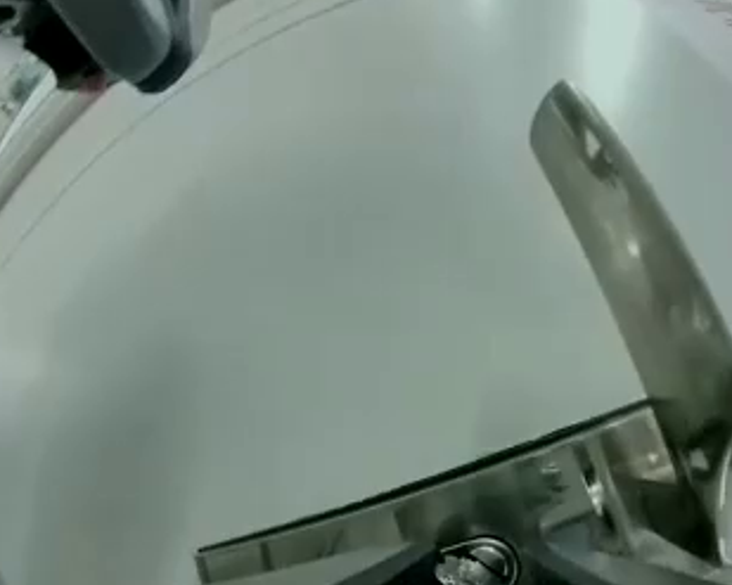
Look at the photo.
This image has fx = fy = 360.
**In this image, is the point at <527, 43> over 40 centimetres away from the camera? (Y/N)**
N

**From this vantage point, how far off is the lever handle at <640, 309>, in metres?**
0.06 metres

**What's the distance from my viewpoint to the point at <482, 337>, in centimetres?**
14 centimetres

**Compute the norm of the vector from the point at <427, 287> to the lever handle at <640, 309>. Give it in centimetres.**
10 centimetres

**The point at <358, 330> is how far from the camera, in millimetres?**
163 millimetres

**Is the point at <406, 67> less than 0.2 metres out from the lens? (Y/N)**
N

